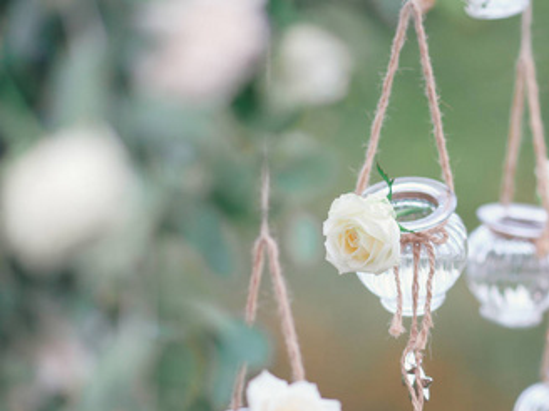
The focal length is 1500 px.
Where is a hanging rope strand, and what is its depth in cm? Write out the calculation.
Location: (278, 284)
Opposite edges: (265, 167), (295, 380)
Size in the image = sqrt((295 - 265)^2 + (380 - 167)^2) = 215 px
Physical size ≈ 12.0 cm
Distance = focal length * physical size / size in the image = 1500 * 12.0 / 215 = 83.7 cm
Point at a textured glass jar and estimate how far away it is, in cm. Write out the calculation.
Location: (420, 219)
Opposite edges: (410, 314), (429, 179)
Size in the image = sqrt((429 - 410)^2 + (314 - 179)^2) = 136 px
Physical size ≈ 7.7 cm
Distance = focal length * physical size / size in the image = 1500 * 7.7 / 136 = 84.9 cm
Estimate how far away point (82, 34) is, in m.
0.787
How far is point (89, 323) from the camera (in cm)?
82.6
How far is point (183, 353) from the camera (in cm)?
83.5
